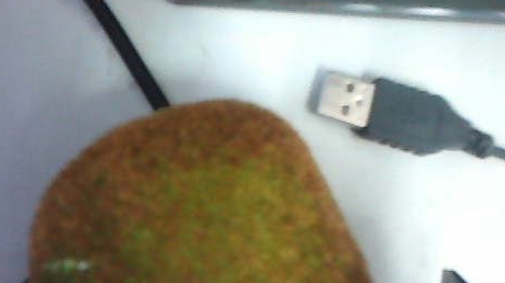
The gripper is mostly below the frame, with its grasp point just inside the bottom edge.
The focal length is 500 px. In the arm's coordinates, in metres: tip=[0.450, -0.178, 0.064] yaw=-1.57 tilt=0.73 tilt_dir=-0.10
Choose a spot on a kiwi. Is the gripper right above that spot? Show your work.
Kiwi: at (200, 224)
Going straight down, the gripper lands at: (247, 276)
Offset right in the picture ≈ -0.008 m
Offset up in the picture ≈ 0.011 m
Picture right, in the arm's axes = (cos(yaw), sin(yaw)) = (cos(-1.57), sin(-1.57)) = (0.001, -1.000)
Picture up, in the arm's axes = (-sin(yaw), cos(yaw)) = (1.000, 0.001)
Move = offset right * picture right + offset up * picture up = -0.008 * (0.001, -1.000) + 0.011 * (1.000, 0.001) = (0.011, 0.008) m
Goal = tip + move = (0.450, -0.178) + (0.011, 0.008) = (0.461, -0.170) m
Length of the move = sqrt(0.011^2 + 0.008^2) = 0.014 m
Lined up (within 0.02 m)? 0.014 < 0.02, so yes
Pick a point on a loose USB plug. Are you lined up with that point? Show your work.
Loose USB plug: at (374, 110)
Going straight down, the gripper lands at: (247, 276)
Offset right in the picture ≈ 0.029 m
Offset up in the picture ≈ 0.036 m
Picture right, in the arm's axes = (cos(yaw), sin(yaw)) = (cos(-1.57), sin(-1.57)) = (0.001, -1.000)
Picture up, in the arm's axes = (-sin(yaw), cos(yaw)) = (1.000, 0.001)
Move = offset right * picture right + offset up * picture up = 0.029 * (0.001, -1.000) + 0.036 * (1.000, 0.001) = (0.036, -0.029) m
Goal = tip + move = (0.450, -0.178) + (0.036, -0.029) = (0.486, -0.207) m
Length of the move = sqrt(0.036^2 + (-0.029)^2) = 0.046 m
Lined up (within 0.02 m)? 0.046 >= 0.02, so no
